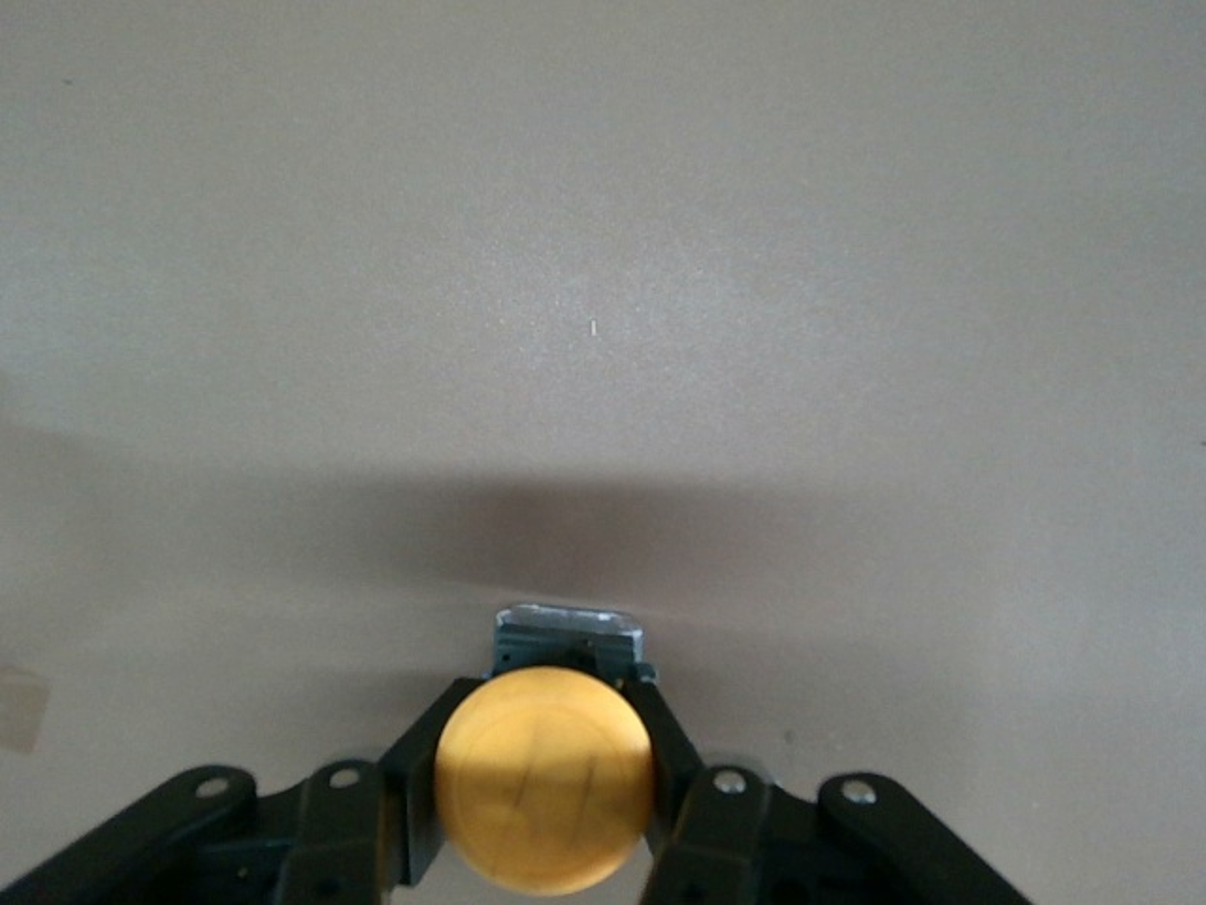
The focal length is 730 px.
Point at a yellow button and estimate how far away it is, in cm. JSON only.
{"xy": [541, 755], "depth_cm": 12.3}
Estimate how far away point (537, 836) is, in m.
0.122
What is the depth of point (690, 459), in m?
0.200
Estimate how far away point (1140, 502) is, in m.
0.202
